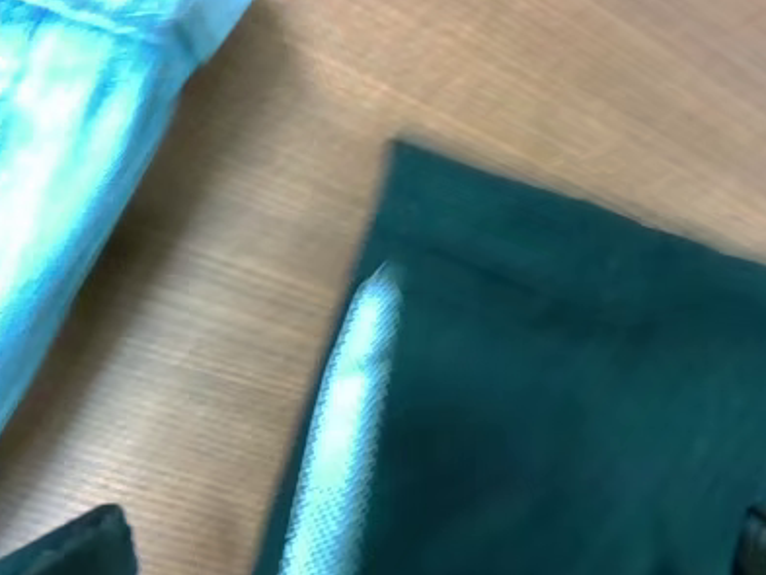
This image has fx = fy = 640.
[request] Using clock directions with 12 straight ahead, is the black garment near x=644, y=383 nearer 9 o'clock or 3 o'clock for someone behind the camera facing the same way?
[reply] 3 o'clock
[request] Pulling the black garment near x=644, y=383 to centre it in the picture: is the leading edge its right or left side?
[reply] Left
